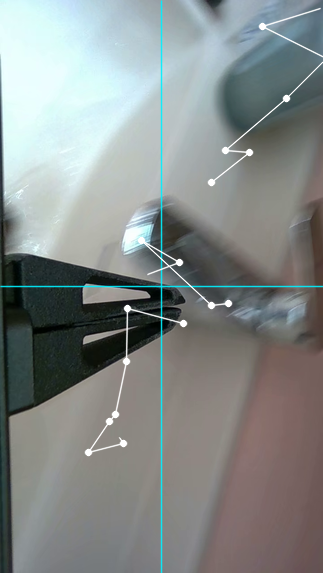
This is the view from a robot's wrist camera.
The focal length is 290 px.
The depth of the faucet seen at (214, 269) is 0.185 metres.
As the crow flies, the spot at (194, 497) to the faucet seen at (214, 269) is 0.209 metres.
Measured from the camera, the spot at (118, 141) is 0.336 metres away.
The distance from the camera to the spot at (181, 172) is 0.301 metres.
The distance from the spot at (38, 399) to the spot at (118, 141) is 0.333 metres.
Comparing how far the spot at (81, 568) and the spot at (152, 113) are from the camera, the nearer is the spot at (81, 568).
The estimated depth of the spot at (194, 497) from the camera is 0.251 metres.
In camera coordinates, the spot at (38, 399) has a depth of 0.069 metres.
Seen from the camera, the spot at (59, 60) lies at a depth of 0.309 metres.
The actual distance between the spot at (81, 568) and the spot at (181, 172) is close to 0.386 metres.
